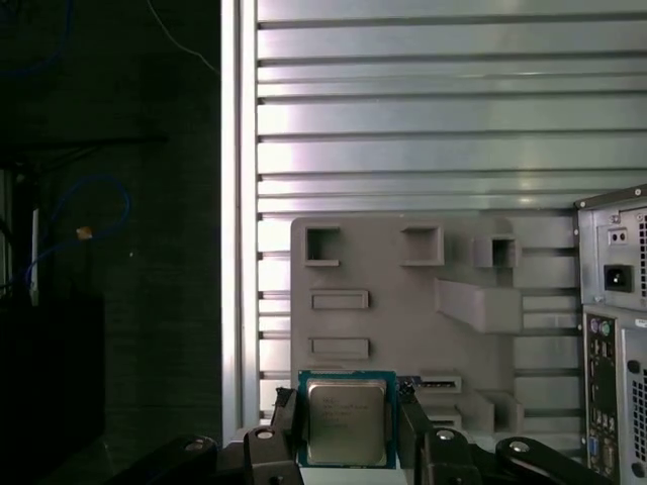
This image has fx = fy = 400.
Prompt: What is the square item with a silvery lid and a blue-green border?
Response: It is a computer processor chip, or CPU.

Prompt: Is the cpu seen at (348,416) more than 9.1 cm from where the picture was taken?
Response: Yep

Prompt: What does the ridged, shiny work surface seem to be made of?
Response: It seems to be made of metal, probably aluminium.

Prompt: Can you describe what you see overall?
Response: I'm looking down at a ridged metal work surface with a grey fixture tray on it, and my black gripper is holding a computer chip at the bottom of the view. The back of a desktop computer with its ports is partly visible on the right. On the left, past the edge of the surface, is a dark area with some blue cable.

